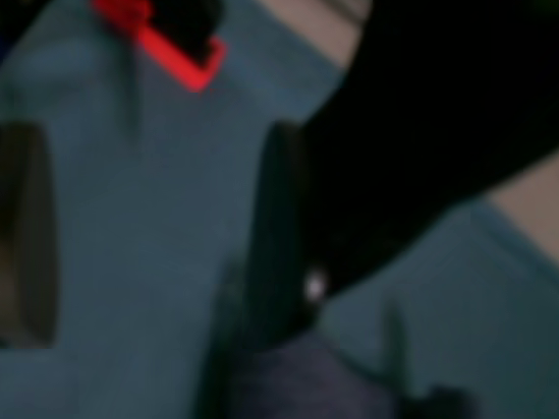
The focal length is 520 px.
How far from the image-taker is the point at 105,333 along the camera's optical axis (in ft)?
0.49

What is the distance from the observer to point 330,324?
0.22m

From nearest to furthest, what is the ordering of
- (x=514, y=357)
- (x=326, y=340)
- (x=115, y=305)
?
(x=115, y=305), (x=326, y=340), (x=514, y=357)

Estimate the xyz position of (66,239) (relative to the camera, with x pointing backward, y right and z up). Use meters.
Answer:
(-0.154, -0.064, -0.009)

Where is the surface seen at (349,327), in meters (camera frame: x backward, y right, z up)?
(-0.232, 0.030, -0.050)

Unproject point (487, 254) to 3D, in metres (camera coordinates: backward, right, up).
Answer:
(-0.340, 0.113, -0.028)

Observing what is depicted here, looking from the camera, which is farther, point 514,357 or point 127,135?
point 514,357

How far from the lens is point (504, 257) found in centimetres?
35.3

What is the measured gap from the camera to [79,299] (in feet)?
0.48

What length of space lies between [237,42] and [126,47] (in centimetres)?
7.1

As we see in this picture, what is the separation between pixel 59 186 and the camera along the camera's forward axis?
0.527 ft

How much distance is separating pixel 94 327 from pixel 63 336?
1.1 cm

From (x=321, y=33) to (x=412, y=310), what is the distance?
16.7 centimetres

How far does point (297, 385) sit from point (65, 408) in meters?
0.08

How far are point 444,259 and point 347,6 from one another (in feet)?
0.56

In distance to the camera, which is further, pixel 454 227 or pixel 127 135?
pixel 454 227

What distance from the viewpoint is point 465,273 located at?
1.041 feet

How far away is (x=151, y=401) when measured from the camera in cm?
15.0

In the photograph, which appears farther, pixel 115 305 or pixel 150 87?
pixel 150 87

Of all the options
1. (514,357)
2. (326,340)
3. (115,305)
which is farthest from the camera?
(514,357)

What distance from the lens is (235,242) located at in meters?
0.21

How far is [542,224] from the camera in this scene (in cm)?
41.7

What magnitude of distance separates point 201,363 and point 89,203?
2.61 inches
